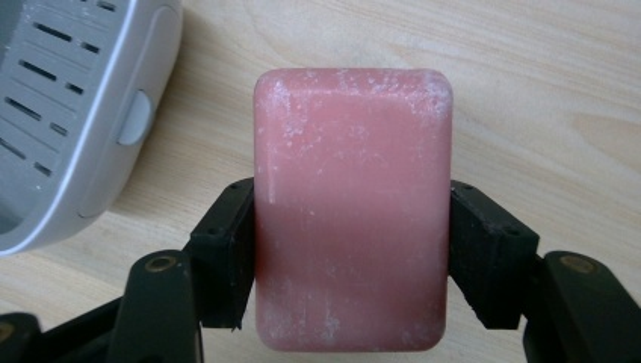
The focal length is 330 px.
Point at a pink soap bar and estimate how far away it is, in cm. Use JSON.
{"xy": [353, 130], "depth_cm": 7.6}
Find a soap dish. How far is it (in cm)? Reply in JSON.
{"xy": [89, 49], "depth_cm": 12.4}
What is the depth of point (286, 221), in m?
0.078
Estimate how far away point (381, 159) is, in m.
0.076
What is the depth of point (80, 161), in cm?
10.5
